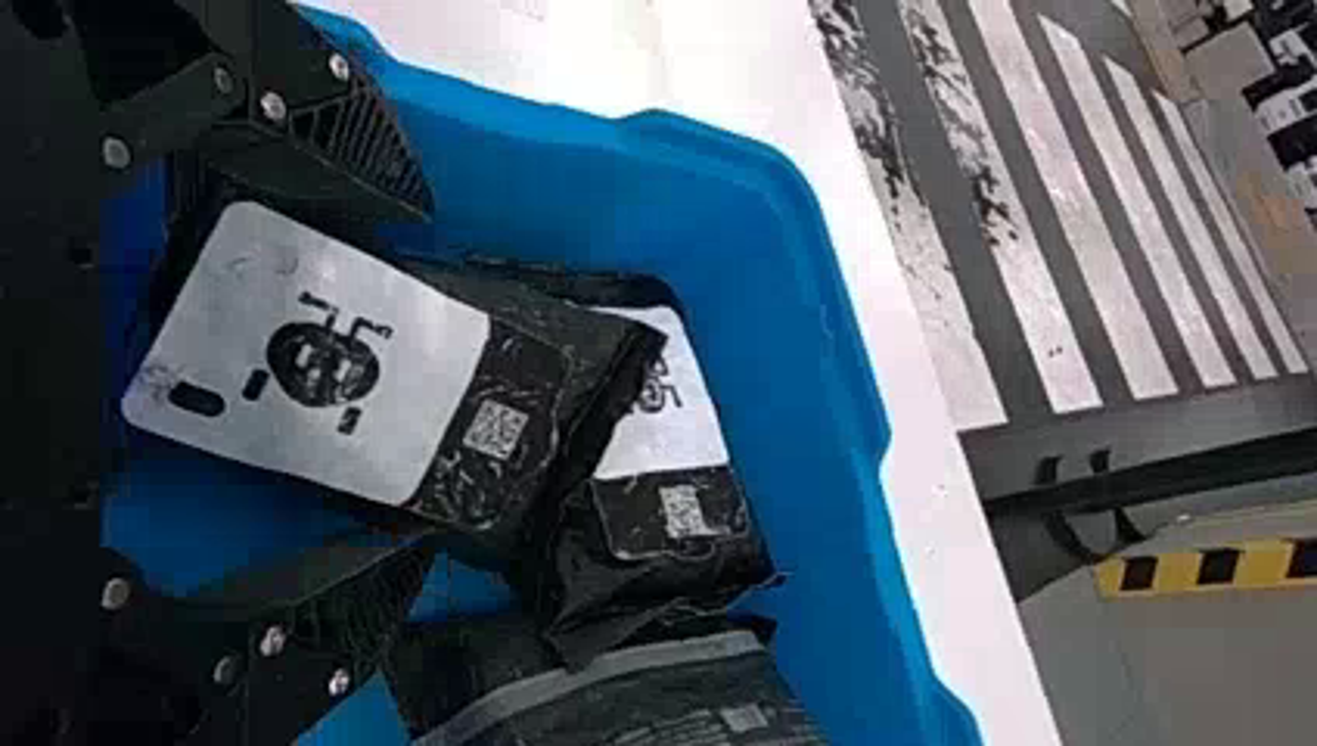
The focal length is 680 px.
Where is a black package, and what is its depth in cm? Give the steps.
Pixel: (684, 691)
Edge pixels: (389, 680), (781, 680)
Apparent span = 781 - 389 = 392 px
Real span ≈ 11.2 cm
Distance from the camera = focal length * real span / apparent span = 680 * 11.2 / 392 = 19.4 cm
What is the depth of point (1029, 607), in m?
1.693
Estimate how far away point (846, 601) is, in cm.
22.9
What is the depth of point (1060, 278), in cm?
256.0
